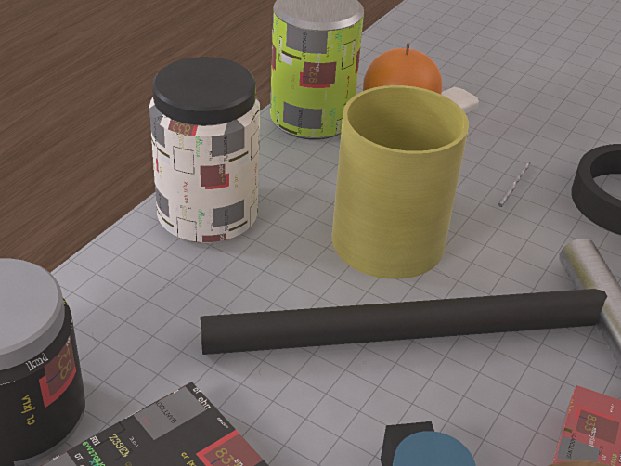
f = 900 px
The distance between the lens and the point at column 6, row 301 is 47.6 centimetres.
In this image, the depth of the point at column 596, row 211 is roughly 70.3 centimetres.
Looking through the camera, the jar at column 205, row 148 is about 60.5 centimetres away.
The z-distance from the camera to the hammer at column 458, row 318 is 58.9 centimetres.
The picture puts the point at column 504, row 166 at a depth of 76.2 centimetres.
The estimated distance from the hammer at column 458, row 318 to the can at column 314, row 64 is 25.3 centimetres.
